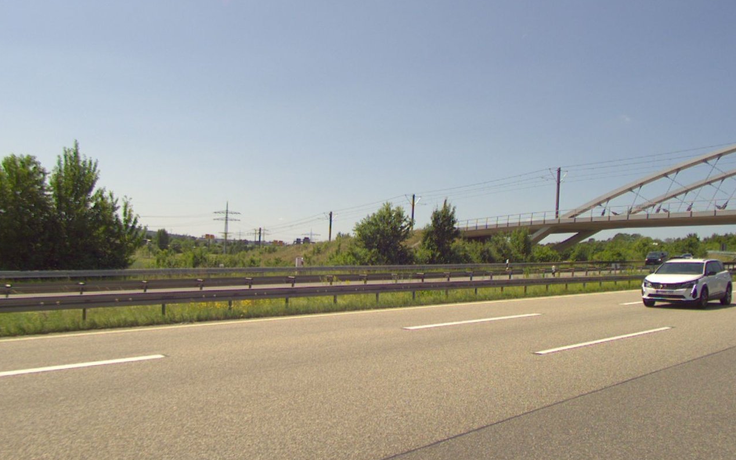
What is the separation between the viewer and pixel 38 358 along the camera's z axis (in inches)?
341

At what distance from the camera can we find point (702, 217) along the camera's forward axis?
207ft

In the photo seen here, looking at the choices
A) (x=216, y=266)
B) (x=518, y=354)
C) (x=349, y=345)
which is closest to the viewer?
(x=518, y=354)

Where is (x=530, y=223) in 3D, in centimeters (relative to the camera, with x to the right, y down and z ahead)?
(2163, -77, 7956)

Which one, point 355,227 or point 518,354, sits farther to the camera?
point 355,227

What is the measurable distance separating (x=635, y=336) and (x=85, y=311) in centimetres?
1301

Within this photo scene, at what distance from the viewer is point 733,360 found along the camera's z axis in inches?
352

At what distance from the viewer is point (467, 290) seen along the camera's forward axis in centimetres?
2459

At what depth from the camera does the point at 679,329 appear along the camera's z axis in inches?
523

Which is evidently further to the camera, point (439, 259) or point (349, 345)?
point (439, 259)

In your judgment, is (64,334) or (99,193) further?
(99,193)

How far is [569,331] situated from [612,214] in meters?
62.0

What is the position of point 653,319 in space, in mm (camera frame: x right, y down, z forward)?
(7251, 2227, 15304)

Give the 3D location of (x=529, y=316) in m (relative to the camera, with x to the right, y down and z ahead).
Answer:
(4.39, 2.29, 16.15)

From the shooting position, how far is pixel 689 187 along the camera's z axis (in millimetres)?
73169

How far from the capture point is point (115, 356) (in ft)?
28.7

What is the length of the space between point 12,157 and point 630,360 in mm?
29832

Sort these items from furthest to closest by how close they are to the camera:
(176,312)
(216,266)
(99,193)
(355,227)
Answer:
(355,227), (216,266), (99,193), (176,312)

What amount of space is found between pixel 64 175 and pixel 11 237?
13.4 feet

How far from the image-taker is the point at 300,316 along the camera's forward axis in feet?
51.5

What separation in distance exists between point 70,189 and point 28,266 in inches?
187

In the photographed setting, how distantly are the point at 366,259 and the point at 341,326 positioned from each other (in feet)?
107

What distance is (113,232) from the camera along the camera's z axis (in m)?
33.0
